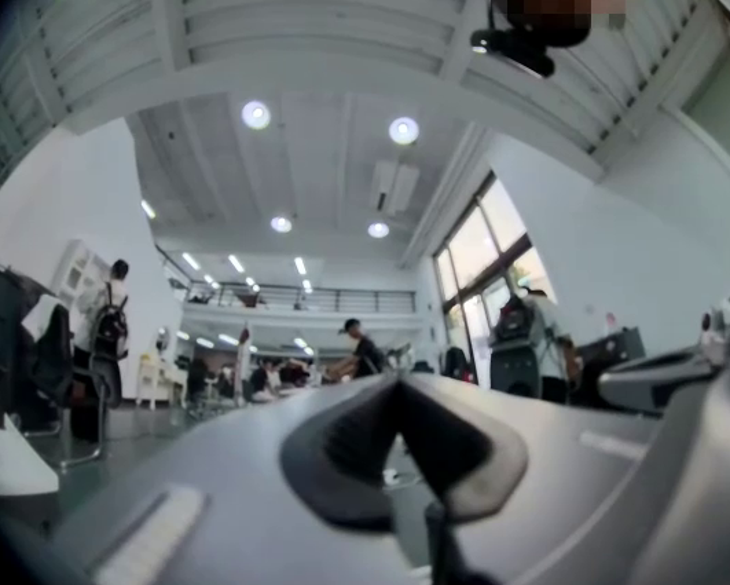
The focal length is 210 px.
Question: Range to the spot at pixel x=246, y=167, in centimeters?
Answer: 468.8 cm.

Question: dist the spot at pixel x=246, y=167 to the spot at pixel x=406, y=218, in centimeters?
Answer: 484.8 cm.

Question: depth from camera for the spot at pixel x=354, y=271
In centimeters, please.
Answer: 689.9 cm.

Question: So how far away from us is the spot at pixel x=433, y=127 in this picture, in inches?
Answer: 141.5 in.

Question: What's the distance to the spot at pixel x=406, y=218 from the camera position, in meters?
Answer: 6.100 m.

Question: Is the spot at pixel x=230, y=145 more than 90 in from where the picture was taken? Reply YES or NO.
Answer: YES.

